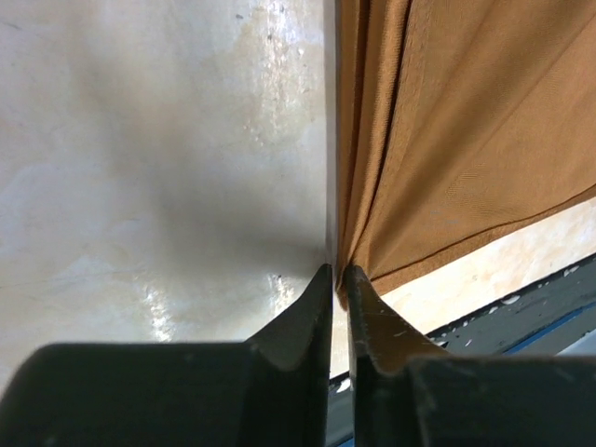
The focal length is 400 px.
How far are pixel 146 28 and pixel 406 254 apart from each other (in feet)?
0.396

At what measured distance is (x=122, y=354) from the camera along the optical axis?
0.114ft

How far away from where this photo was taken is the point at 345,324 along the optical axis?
0.296 feet

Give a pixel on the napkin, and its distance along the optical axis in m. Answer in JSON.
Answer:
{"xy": [516, 121], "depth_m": 0.151}

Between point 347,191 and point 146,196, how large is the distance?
59 mm

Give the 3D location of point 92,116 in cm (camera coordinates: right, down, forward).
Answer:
(-4.4, -2.3, 9.1)

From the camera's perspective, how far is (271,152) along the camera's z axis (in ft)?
0.376

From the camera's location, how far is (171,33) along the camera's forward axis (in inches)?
3.49

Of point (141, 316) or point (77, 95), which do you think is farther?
point (141, 316)

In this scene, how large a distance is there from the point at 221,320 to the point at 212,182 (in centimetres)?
5.3

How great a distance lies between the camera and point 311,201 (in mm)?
130

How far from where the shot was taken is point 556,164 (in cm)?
17.9

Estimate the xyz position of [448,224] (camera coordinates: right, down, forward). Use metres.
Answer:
(0.064, 0.001, 0.165)

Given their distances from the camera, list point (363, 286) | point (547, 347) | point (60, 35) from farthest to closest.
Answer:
point (547, 347) → point (363, 286) → point (60, 35)

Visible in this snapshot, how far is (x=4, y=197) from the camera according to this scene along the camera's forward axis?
0.093 meters

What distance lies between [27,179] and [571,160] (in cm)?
21.3

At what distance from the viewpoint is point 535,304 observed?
0.270 metres

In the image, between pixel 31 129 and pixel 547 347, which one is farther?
pixel 547 347
